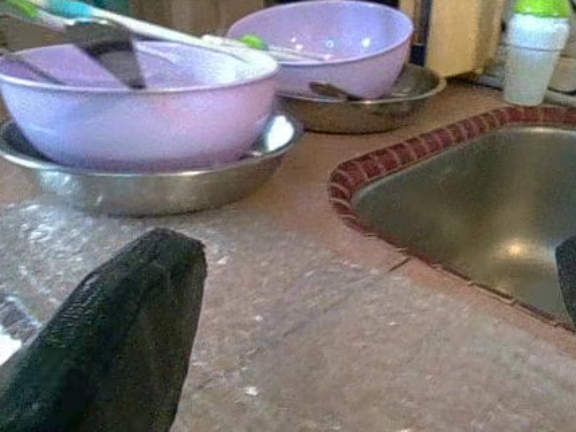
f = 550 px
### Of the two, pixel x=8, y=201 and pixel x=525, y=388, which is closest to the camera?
pixel x=525, y=388

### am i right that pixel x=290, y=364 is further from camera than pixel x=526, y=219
no

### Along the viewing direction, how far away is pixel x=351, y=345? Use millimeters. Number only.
196

